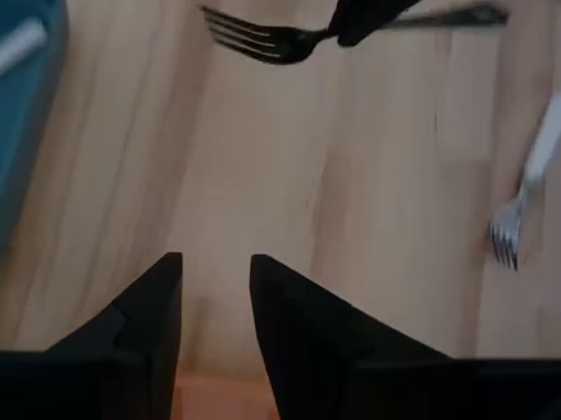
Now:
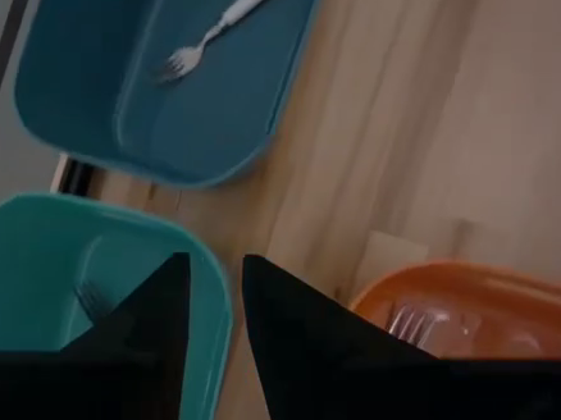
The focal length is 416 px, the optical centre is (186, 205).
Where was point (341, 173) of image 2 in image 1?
[89, 258]
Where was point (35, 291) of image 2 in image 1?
out of view
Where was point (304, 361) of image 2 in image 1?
on the gripper
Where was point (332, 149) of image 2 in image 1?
[79, 232]
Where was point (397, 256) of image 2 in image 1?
hidden
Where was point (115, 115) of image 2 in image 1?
out of view
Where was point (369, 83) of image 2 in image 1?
[112, 164]
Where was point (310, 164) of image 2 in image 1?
[57, 250]
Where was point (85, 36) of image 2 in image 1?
out of view
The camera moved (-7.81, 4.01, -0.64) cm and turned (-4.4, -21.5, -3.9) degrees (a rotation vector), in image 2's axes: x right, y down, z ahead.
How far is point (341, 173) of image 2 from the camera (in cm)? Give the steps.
In image 1: (89, 258)
Lens distortion: small
With the camera's turn undone = (89, 258) rotated by (4.4, 21.5, 3.9) degrees = (245, 224)
Disparity in x = 245 − 341 = -96 px
Pixels from centre = 245 − 186 = 59 px
Depth = (focal length × move right − pixels from centre × move ahead) / disparity = (416 × (-7.81) − 59 × (-0.64)) / (-96) = (-3248.96 − (-37.76)) / (-96) = -3211.2 / (-96) = 33.4 cm
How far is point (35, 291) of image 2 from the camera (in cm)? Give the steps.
In image 1: out of view, so can't triangulate
Depth ≈ 34.4 cm
